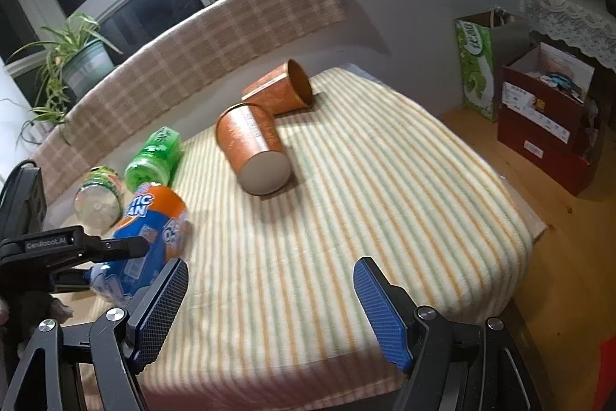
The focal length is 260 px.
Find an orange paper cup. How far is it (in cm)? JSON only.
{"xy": [246, 135], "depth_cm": 22.7}
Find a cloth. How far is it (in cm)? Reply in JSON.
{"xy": [272, 333], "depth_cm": 15.0}
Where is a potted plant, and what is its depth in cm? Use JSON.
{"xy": [78, 62], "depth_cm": 42.5}
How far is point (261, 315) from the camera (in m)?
0.163
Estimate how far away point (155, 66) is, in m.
0.385
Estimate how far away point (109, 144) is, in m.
0.456
